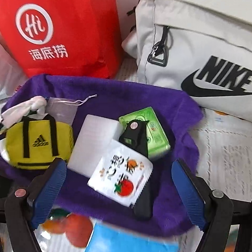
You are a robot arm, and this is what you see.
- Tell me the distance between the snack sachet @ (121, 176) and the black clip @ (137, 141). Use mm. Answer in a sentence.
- A string stretched from the snack sachet @ (121, 176) to the black clip @ (137, 141) would measure 53 millimetres.
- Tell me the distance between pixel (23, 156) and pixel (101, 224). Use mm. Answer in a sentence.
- A string stretched from pixel (23, 156) to pixel (101, 224) would measure 150 millimetres.
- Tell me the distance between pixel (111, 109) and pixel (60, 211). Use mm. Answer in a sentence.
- A string stretched from pixel (111, 109) to pixel (60, 211) would measure 186 millimetres.
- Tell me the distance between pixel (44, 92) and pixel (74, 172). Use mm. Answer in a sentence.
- A string stretched from pixel (44, 92) to pixel (74, 172) would measure 186 millimetres.
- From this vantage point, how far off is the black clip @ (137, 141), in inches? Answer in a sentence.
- Seen from the camera, the black clip @ (137, 141) lies at a depth of 8.4 inches.
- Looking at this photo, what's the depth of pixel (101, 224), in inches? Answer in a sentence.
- Looking through the camera, pixel (101, 224) is about 5.5 inches away.
